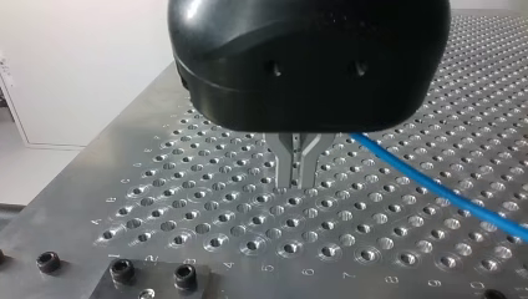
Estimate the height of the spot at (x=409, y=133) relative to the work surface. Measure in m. 0.000
